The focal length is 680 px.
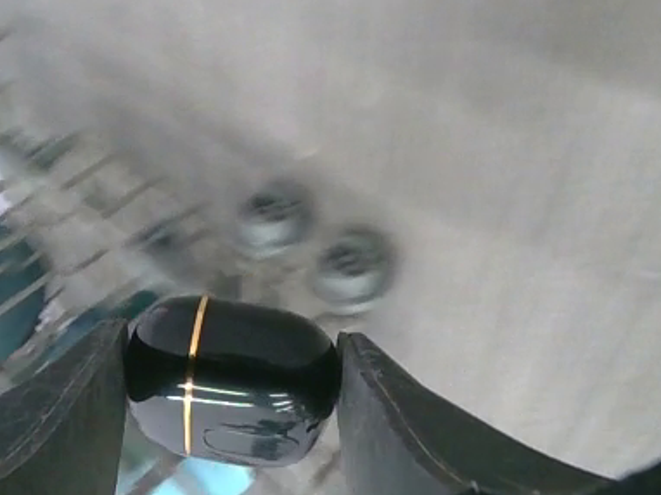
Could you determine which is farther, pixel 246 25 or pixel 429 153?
pixel 246 25

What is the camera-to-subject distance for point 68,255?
543 millimetres

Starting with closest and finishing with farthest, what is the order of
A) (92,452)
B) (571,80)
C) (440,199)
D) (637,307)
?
(92,452)
(571,80)
(637,307)
(440,199)

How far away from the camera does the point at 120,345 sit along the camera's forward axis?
12.6cm

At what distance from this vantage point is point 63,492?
87 millimetres

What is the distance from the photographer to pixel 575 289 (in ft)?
0.83

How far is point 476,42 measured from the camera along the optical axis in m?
0.22

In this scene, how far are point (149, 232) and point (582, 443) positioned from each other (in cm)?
20.5

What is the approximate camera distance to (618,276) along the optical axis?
237 millimetres

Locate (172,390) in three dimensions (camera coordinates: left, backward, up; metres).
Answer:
(0.031, -0.128, -0.028)

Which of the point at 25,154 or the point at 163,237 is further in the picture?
the point at 25,154

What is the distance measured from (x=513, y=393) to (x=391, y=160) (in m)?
0.12

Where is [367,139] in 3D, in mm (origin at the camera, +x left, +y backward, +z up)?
(-14, -272, 42)

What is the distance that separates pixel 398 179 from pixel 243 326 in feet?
0.51

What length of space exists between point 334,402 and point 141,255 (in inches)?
6.87

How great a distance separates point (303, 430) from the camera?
13.6 cm

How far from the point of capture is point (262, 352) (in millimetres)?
129

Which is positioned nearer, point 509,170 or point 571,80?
point 571,80

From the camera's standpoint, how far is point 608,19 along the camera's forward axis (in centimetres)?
19.2

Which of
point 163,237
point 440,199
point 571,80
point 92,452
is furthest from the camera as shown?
point 163,237

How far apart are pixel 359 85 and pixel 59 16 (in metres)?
0.20

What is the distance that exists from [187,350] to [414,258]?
181 millimetres

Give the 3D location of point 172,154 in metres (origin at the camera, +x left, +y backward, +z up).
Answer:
(0.089, -0.373, 0.052)
